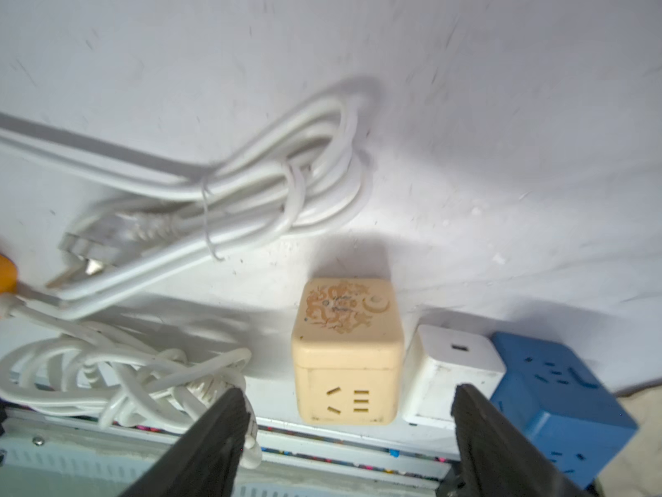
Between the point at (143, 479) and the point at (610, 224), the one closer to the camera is the point at (143, 479).
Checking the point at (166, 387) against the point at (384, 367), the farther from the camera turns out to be the point at (166, 387).
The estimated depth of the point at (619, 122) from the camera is 133 mm.
